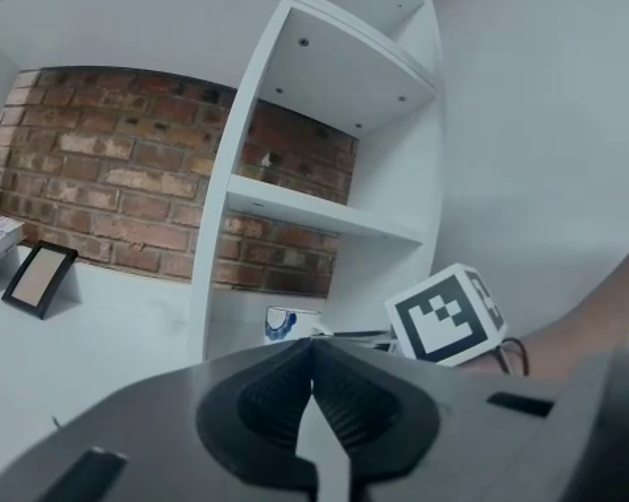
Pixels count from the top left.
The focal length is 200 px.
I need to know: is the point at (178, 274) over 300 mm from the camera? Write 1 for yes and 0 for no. 1
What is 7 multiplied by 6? 7 multiplied by 6 is 42.
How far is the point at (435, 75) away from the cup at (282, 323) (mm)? 483 mm
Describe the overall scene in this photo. A dark gripper points toward a white shelving unit with a brick wall behind it. A white cube with a black-and-white square marker is on the right near a person's arm, and a dark-framed object leans on a white surface at the left. A white cup with a blue pattern is partly visible beyond the gripper.
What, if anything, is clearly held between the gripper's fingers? Nothing that can be clearly seen.
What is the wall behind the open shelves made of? The wall behind the open shelves is made of reddish-brown bricks.
